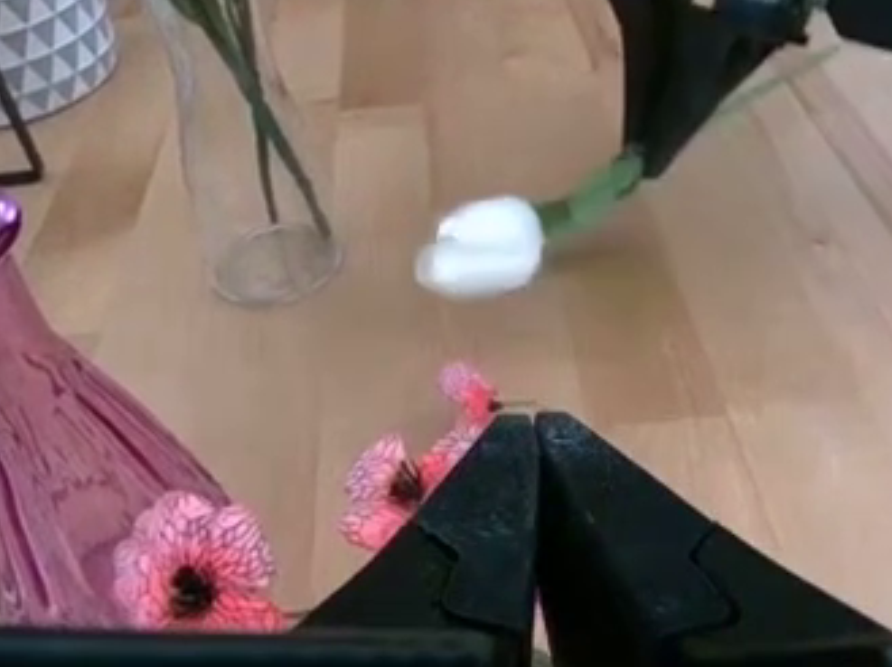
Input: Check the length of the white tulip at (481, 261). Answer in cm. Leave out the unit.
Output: 5
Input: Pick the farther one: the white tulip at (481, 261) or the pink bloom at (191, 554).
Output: white tulip
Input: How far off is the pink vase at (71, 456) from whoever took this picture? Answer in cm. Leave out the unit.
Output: 20
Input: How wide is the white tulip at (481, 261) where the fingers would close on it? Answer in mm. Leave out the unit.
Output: 36
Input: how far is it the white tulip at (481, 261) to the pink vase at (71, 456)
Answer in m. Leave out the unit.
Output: 0.18
